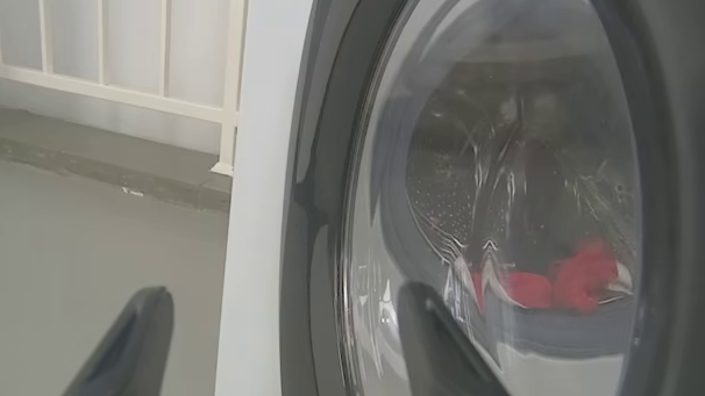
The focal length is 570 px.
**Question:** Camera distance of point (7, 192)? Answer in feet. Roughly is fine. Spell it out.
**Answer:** five feet

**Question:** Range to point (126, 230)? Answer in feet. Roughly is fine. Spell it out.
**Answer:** four feet

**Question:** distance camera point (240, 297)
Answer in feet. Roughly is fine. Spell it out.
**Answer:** two feet

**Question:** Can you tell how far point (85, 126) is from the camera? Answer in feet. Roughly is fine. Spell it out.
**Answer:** six feet

